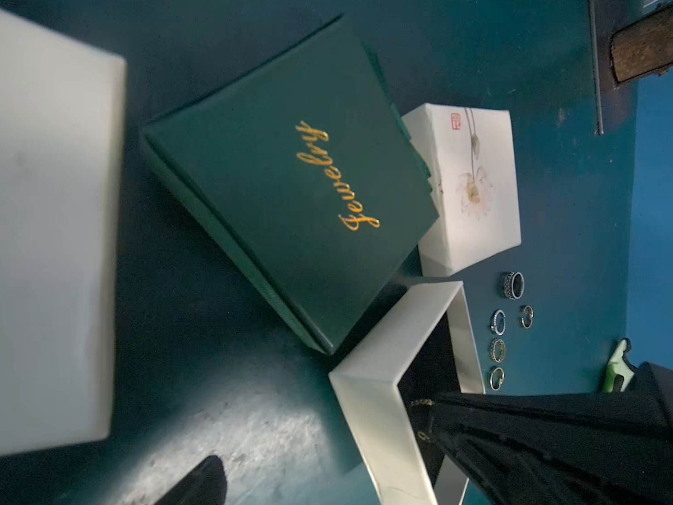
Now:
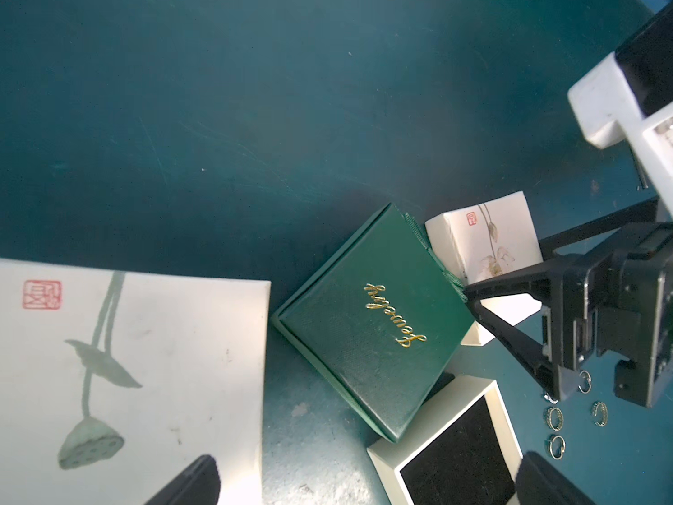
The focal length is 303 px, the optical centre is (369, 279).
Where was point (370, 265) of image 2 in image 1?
[307, 95]
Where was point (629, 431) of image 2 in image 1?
[558, 364]
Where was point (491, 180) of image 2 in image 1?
[467, 67]
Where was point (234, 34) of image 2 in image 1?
out of view
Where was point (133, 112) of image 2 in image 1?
out of view
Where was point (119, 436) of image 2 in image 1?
out of view
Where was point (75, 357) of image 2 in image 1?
out of view
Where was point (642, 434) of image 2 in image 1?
[567, 368]
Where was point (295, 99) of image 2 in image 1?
out of view
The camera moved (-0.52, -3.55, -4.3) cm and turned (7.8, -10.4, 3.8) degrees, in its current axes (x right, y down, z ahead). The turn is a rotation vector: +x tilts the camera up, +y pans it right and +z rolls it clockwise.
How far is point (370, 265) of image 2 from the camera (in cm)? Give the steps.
In image 1: (307, 95)
Lens distortion: small, but non-square pixels can throw off triangulation
Depth by eye ≈ 15.3 cm
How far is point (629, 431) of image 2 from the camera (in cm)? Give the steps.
In image 1: (558, 364)
Lens distortion: small, but non-square pixels can throw off triangulation
Depth by eye ≈ 30.7 cm
